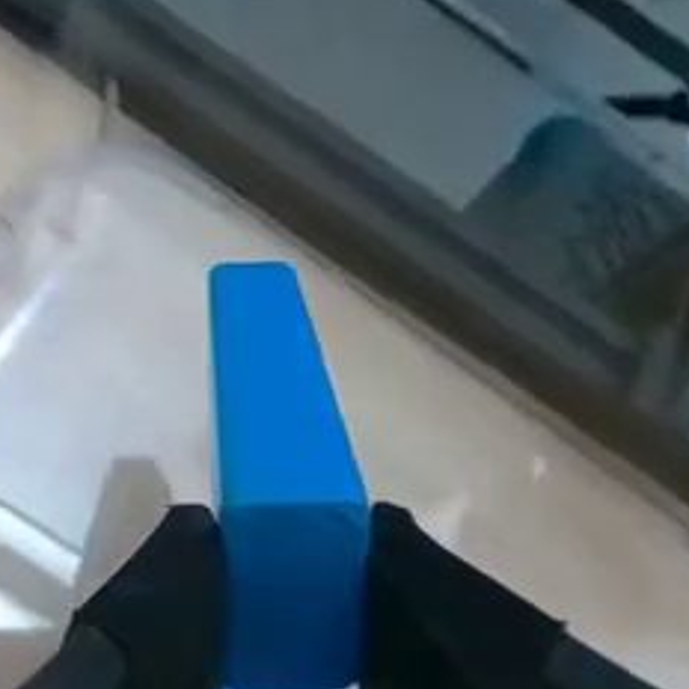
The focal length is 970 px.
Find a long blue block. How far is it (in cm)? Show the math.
Position in the image: (292, 494)
Opposite edges: (217, 480), (359, 475)
Size in pixels = sqrt((359 - 217)**2 + (480 - 475)**2) = 142 px
Actual size ~ 1.4 cm
Distance from the camera = focal length * actual size / size in pixels = 970 * 1.4 / 142 = 9.6 cm
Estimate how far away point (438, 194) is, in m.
0.238
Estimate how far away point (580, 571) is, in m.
0.235
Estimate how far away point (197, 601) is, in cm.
8.0
